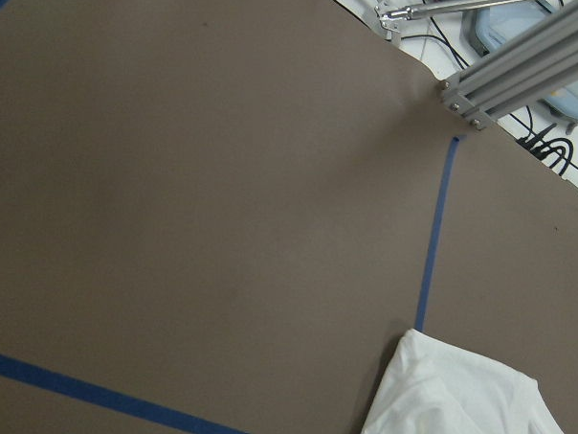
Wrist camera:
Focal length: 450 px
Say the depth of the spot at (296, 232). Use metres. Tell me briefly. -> The spot at (296, 232) sits about 0.354 metres away.
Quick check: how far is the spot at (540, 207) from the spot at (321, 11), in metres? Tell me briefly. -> About 0.343 metres apart.
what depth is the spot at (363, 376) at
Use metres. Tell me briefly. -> Depth: 0.349 metres.
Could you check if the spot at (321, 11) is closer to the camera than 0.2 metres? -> no
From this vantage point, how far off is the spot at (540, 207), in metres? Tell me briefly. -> Approximately 0.532 metres.
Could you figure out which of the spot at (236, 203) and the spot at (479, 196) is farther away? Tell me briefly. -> The spot at (479, 196), by depth.
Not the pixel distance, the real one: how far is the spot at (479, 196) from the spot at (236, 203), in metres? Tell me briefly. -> Best guess: 0.285 metres.
